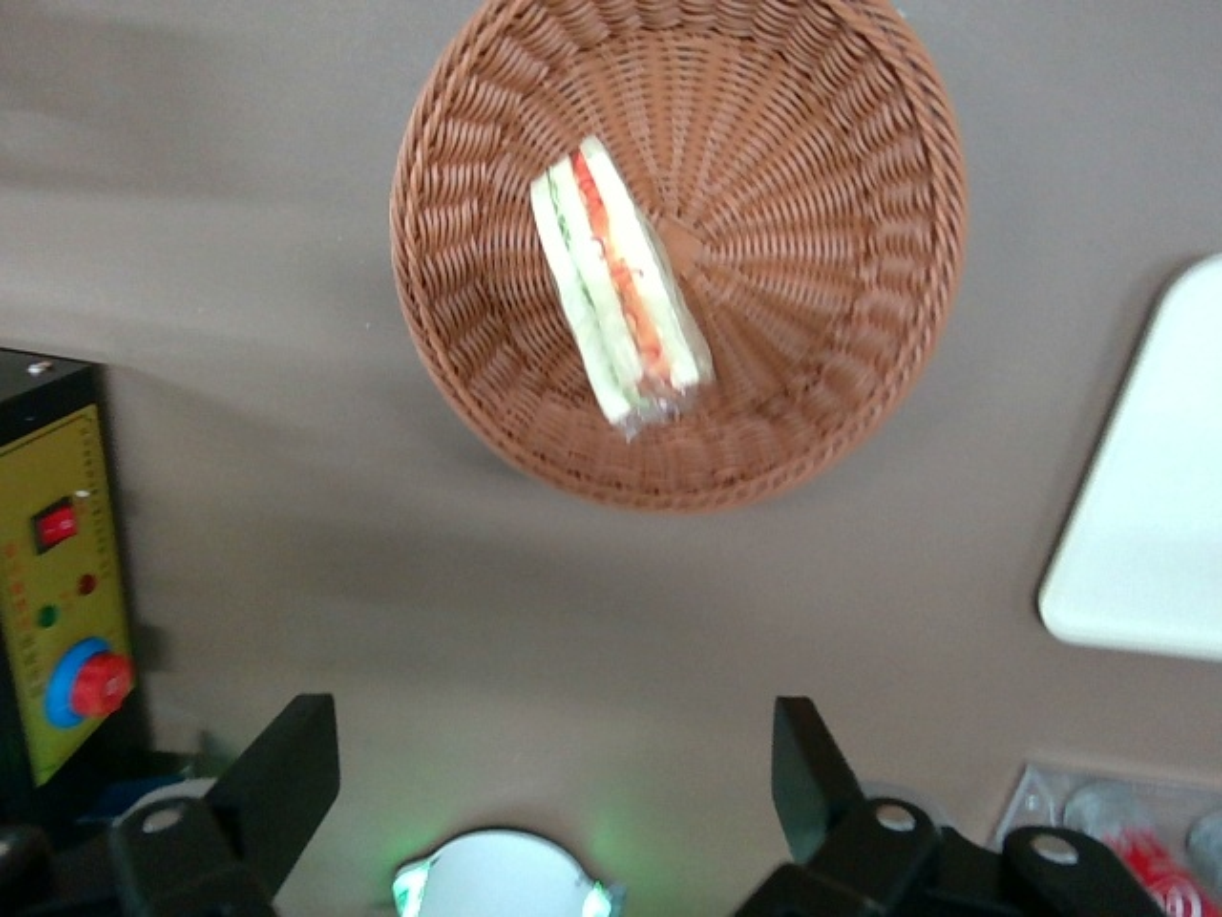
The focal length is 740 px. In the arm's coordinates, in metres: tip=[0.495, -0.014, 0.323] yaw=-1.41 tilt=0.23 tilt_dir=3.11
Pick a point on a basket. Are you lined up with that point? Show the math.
Basket: at (778, 132)
Going straight down, the gripper lands at: (604, 425)
Offset right in the image ≈ 0.089 m
Offset up in the image ≈ 0.125 m
Image right, in the arm's axes = (cos(yaw), sin(yaw)) = (cos(-1.41), sin(-1.41)) = (0.160, -0.987)
Image up, in the arm's axes = (-sin(yaw), cos(yaw)) = (0.987, 0.160)
Move = offset right × image right + offset up × image up = 0.089 × (0.160, -0.987) + 0.125 × (0.987, 0.160) = (0.138, -0.068) m
New position = tip + move = (0.495, -0.014) + (0.138, -0.068) = (0.633, -0.082) m
Distance to move = √(0.138² + (-0.068)²) = 0.154 m
Lined up (within 0.02 m)? 0.154 ≥ 0.02, so no
